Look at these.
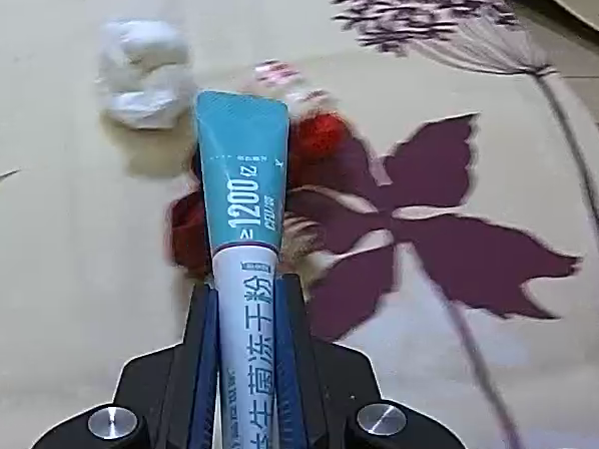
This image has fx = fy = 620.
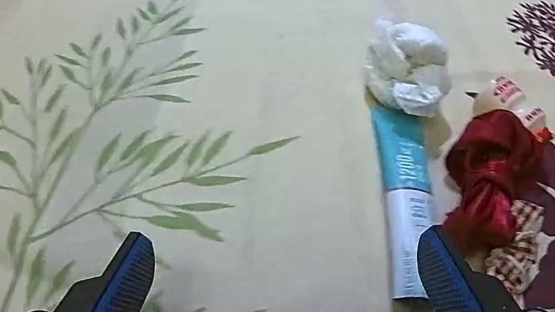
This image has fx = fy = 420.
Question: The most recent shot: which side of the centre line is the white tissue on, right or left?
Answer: Right

